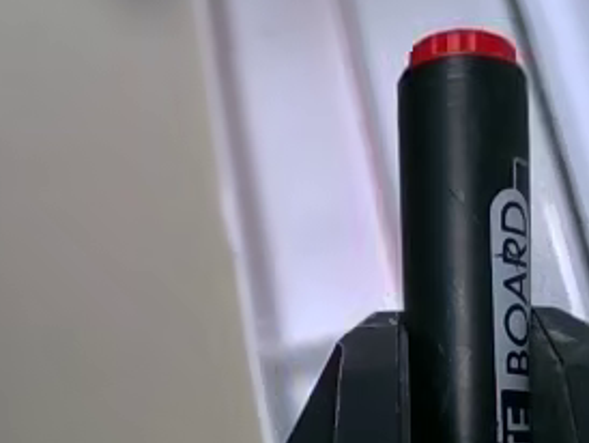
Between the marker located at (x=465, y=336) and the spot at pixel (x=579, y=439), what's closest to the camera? The spot at pixel (x=579, y=439) is in front.
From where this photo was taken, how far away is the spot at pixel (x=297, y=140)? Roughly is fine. Its depth is about 9 inches.
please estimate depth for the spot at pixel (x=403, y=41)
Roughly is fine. Estimated at 9 inches.
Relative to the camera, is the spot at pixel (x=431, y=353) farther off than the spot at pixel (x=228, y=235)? No.
